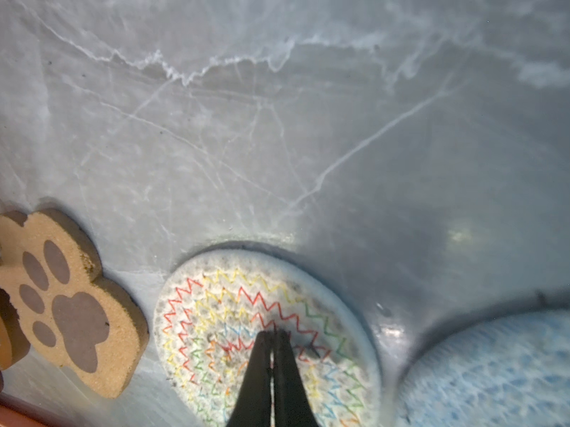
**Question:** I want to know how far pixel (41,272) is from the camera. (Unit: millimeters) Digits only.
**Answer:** 139

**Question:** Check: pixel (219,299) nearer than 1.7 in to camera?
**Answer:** Nope

